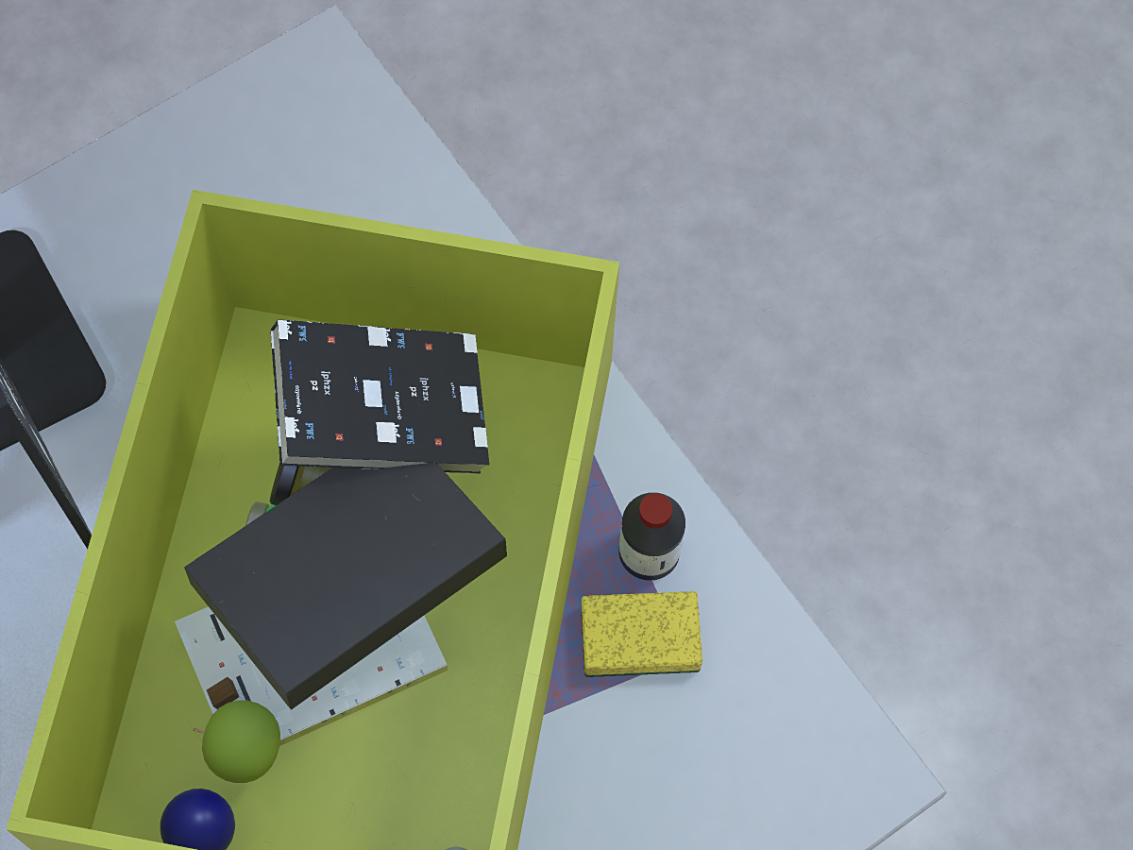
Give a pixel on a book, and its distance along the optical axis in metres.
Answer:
(377,397), 1.809 metres

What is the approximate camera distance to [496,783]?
6.125 feet

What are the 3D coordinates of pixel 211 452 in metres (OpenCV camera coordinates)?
(-0.350, 0.028, 1.990)

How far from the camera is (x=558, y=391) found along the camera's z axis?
6.627 feet

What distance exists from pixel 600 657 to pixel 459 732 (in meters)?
0.149

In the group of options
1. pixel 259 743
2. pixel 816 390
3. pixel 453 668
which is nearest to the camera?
pixel 259 743

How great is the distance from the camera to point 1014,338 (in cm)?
282.0

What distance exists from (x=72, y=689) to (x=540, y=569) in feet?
1.544

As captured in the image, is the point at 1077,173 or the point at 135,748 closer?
the point at 135,748

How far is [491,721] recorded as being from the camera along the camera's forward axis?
189.0 cm

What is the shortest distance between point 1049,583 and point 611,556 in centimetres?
94.5

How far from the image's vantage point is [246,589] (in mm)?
1747

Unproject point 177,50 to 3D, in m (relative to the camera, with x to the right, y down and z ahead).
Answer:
(-0.577, -0.555, 2.983)

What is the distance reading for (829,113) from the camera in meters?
2.956

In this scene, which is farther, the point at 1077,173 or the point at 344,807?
the point at 1077,173

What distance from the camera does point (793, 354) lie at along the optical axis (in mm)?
2806

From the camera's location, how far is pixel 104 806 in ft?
6.084

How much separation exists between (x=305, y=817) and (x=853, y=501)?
1104 millimetres

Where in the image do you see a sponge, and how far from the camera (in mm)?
[641,634], 1895 mm
